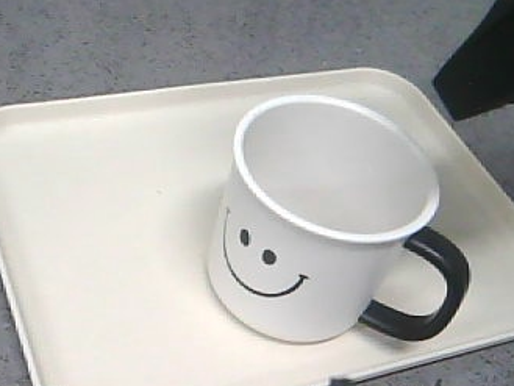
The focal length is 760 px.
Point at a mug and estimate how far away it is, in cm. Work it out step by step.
Location: (330, 188)
Opposite edges: (339, 99), (339, 335)
Apparent size = 335 - 99 = 236 px
Physical size ≈ 11.2 cm
Distance from the camera = focal length * physical size / apparent size = 760 * 11.2 / 236 = 36.1 cm
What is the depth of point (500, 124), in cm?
53.5
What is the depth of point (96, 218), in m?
0.407
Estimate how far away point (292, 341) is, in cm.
36.8
